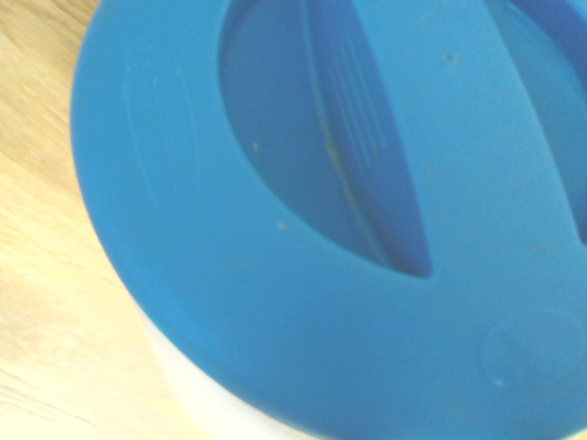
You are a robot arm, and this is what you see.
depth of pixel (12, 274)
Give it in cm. It's about 33.0cm away.
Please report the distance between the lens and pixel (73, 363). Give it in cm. Somewhere near 36.9cm.
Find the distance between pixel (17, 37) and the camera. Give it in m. 0.293m.
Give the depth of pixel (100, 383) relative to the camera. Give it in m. I'd estimate 0.383m.
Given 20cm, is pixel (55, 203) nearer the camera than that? No
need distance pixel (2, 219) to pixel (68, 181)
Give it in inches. That's roughly 1.6in.
